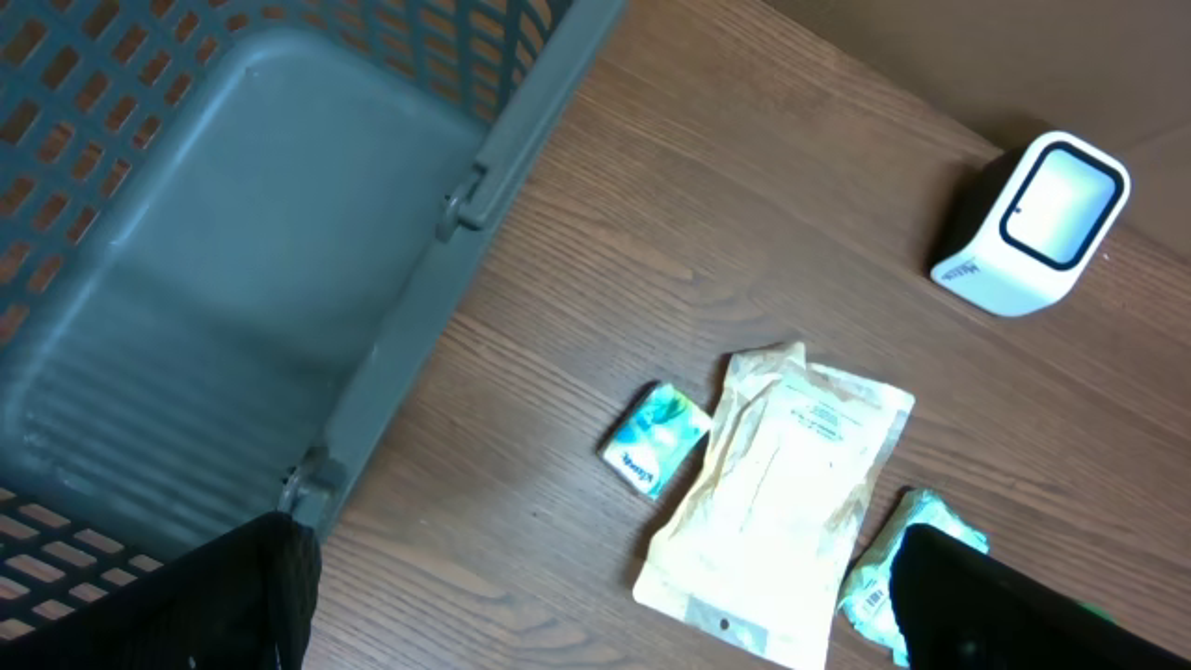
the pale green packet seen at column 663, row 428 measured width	48 mm
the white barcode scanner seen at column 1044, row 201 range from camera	457 mm
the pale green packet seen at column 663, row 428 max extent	73 mm
